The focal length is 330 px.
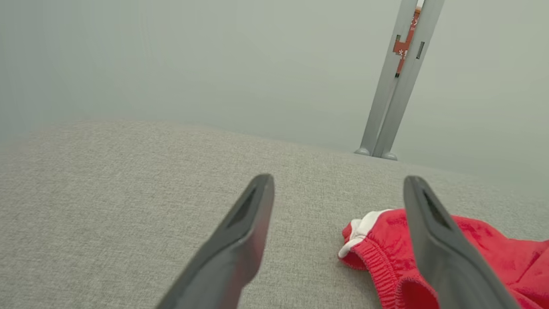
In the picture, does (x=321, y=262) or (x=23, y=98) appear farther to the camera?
(x=23, y=98)

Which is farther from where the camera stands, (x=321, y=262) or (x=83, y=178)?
(x=83, y=178)

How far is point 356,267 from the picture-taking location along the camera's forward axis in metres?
0.247

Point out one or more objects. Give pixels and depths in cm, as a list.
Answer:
- garment [389,246]: 22.6 cm

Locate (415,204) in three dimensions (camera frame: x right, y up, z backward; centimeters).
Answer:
(3.9, -1.4, -8.6)

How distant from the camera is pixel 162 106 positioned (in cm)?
76.6

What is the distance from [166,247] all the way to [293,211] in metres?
0.110

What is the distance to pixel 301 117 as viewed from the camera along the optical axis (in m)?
0.740

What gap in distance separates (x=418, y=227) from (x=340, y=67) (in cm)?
63.8

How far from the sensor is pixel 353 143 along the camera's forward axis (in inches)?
29.77

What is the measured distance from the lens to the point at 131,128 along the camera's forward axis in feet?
1.417

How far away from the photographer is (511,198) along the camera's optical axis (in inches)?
15.04

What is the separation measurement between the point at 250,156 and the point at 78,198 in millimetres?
170

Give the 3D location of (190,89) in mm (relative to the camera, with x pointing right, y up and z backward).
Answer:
(-176, 138, -740)

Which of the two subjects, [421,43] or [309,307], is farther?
[421,43]

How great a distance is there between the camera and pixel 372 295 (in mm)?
228

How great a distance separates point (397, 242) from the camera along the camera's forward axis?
0.748 feet

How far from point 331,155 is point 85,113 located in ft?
2.018
